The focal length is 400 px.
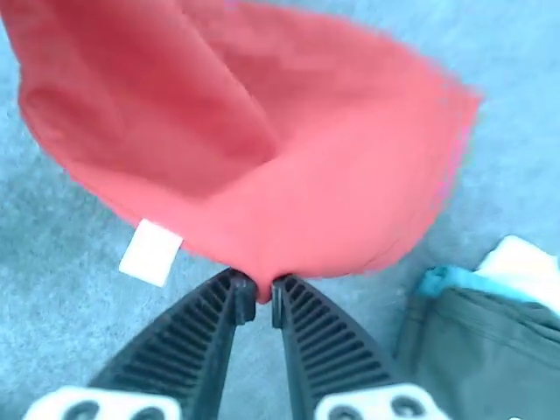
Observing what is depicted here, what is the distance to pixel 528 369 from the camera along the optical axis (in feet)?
0.89

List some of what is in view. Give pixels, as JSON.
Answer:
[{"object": "white label", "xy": [150, 251]}, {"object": "red shirt", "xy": [289, 149]}]

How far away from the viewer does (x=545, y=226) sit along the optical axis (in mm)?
342

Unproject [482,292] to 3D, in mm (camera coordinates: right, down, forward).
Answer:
(150, 64, 291)

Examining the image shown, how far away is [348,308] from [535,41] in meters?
0.28

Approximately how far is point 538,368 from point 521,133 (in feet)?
0.62

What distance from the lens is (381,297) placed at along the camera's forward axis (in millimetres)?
312

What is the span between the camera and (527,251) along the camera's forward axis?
1.069 ft

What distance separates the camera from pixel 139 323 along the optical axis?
0.909 feet

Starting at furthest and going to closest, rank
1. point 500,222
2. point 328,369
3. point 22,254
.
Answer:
point 500,222 > point 22,254 > point 328,369

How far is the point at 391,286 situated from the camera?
31.3cm

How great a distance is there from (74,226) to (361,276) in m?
0.21

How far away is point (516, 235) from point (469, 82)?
134 mm

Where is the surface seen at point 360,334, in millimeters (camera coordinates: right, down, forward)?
(20, 31, 96)

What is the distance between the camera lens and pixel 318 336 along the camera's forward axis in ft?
0.32

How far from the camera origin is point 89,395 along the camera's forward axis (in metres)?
0.07

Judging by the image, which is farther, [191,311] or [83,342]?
[83,342]
